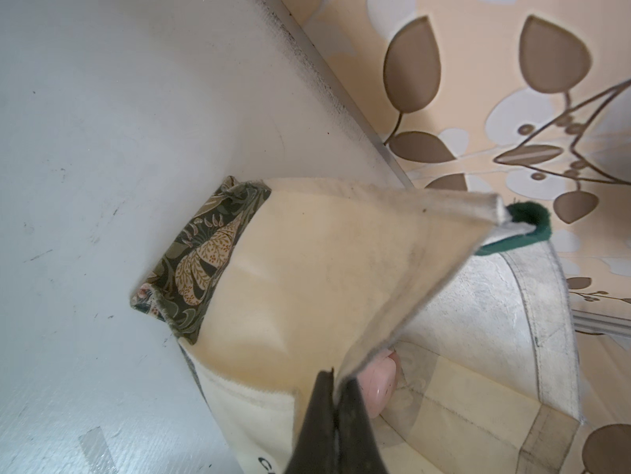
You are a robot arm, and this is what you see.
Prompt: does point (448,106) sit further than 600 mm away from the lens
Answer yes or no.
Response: no

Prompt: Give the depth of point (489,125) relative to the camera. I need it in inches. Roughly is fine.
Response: The camera is separated from point (489,125) by 12 in.

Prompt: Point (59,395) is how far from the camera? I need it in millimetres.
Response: The z-distance from the camera to point (59,395) is 195 mm.

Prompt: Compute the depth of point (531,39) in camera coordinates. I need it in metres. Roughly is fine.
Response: The range from the camera to point (531,39) is 0.22 m.

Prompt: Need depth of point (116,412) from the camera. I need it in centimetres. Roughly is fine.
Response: Point (116,412) lies at roughly 21 cm from the camera.

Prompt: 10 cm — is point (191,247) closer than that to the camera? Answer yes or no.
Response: no

